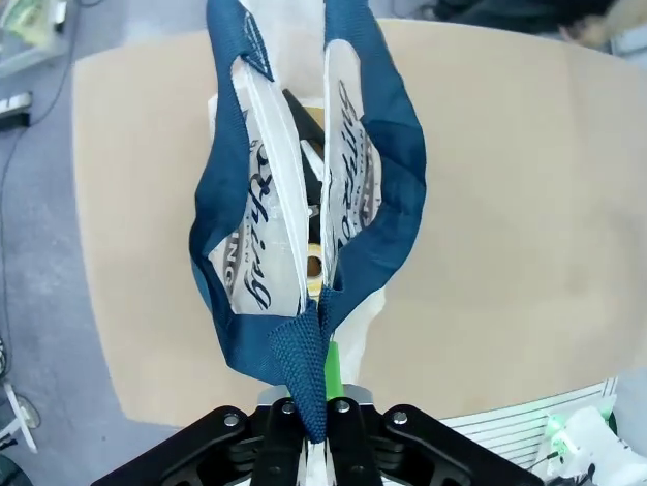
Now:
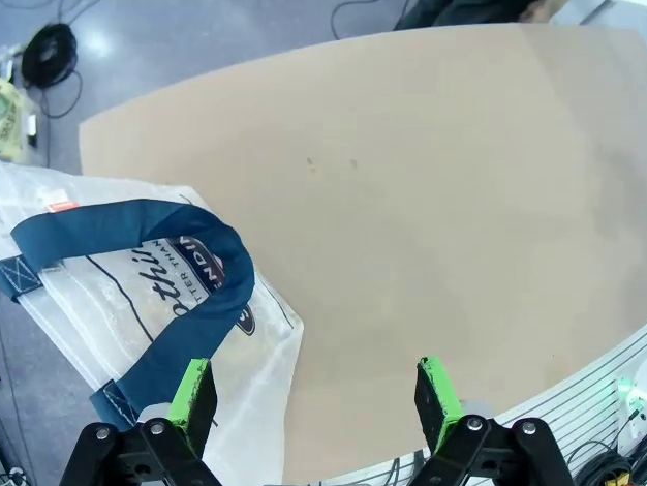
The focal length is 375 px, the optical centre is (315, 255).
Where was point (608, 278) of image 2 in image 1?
[564, 331]
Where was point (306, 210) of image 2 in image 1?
hidden
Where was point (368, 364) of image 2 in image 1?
hidden
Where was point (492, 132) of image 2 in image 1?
[491, 157]
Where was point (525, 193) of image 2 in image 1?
[504, 228]
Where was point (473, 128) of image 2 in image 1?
[471, 148]
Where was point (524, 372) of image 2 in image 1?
[445, 393]
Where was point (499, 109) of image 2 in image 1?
[509, 133]
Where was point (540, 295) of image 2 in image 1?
[484, 329]
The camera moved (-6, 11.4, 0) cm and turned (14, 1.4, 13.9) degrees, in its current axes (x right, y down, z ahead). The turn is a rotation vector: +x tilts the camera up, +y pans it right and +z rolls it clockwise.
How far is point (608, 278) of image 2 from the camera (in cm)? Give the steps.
In image 1: (564, 331)
Lens distortion: too large to triangulate
Depth ≈ 51.8 cm
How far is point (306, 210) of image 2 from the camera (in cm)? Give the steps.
In image 1: hidden, so can't triangulate
Depth ≈ 47.2 cm
